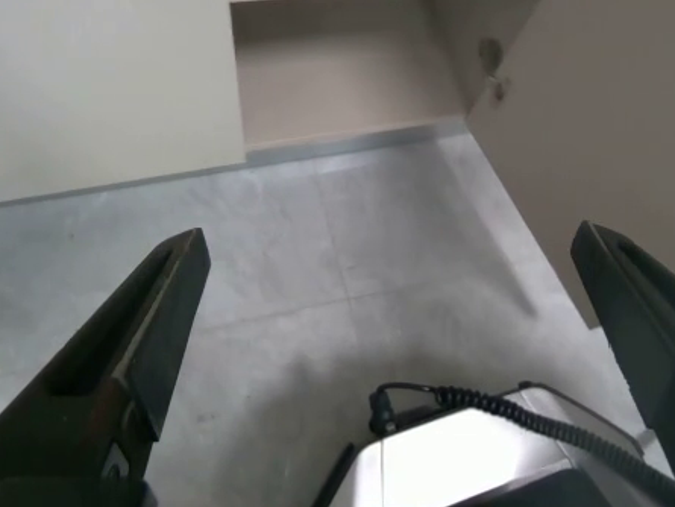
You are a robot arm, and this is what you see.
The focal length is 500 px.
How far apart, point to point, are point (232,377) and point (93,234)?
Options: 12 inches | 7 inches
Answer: 12 inches
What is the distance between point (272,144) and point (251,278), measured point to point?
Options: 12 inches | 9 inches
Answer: 9 inches
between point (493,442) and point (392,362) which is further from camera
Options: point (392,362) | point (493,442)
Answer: point (392,362)
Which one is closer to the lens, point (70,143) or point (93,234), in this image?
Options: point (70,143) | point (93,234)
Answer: point (70,143)
